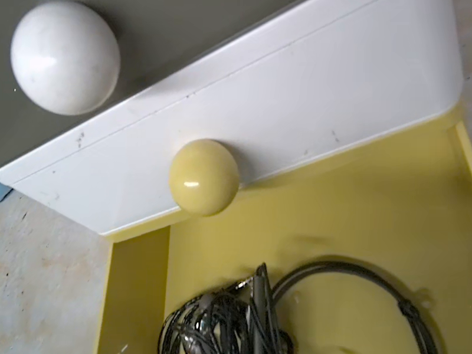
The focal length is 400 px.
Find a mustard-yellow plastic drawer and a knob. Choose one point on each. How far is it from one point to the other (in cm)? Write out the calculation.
Mustard-yellow plastic drawer: at (393, 206), depth ≈ 21.3 cm
Knob: at (63, 42), depth ≈ 10.2 cm
Gap across the image ≈ 14.8 cm
Depth gap = 21.3 - 10.2 = 11.1 cm
Total distance = sqrt(gap across the image^2 + depth gap^2) = sqrt(14.8^2 + 11.1^2) = 18.5 cm
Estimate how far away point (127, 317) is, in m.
0.237
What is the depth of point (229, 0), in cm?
11.0
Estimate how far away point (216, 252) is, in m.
0.264
